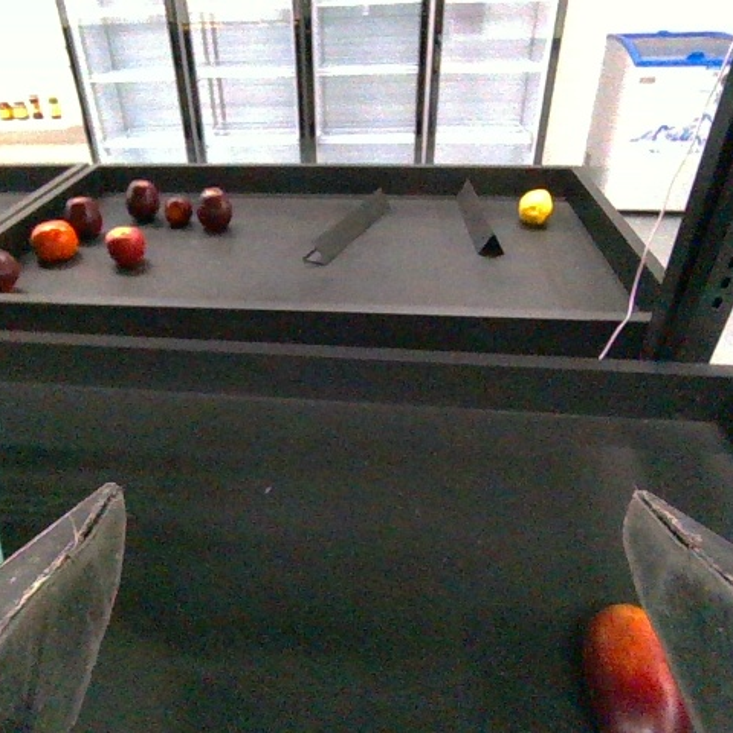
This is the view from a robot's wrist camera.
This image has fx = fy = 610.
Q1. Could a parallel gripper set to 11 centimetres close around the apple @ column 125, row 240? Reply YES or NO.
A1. YES

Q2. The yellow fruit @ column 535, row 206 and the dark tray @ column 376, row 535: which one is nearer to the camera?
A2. The dark tray

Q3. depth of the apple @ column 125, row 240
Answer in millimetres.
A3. About 1156 millimetres

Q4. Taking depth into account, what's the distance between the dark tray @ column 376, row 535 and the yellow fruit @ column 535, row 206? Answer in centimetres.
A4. About 93.7 centimetres

